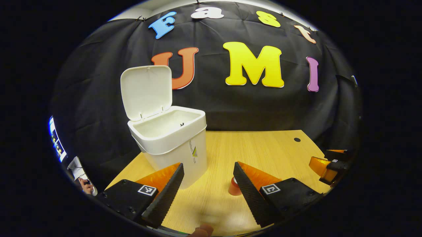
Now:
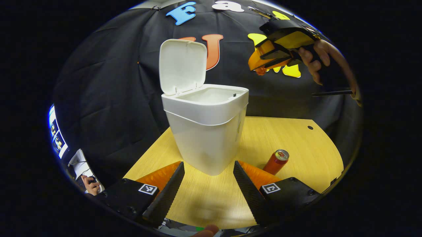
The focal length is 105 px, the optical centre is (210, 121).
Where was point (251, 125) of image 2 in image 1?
[229, 141]
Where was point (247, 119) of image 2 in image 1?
[227, 135]
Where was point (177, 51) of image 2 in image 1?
[139, 78]
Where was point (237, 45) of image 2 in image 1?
[212, 58]
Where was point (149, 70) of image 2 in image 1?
hidden
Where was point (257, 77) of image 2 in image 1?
[234, 90]
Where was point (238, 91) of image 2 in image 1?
[197, 114]
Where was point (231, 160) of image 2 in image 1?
[200, 178]
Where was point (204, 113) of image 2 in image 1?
[148, 145]
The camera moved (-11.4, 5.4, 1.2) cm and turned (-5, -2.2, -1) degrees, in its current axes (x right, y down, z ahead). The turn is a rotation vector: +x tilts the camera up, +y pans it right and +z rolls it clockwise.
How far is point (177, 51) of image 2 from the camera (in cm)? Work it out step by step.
Match in image 1: (139, 78)
Lens distortion: too large to triangulate
Depth ≈ 22.8 cm
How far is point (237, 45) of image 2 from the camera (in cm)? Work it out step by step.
Match in image 1: (212, 58)
Lens distortion: too large to triangulate
Depth ≈ 42.4 cm
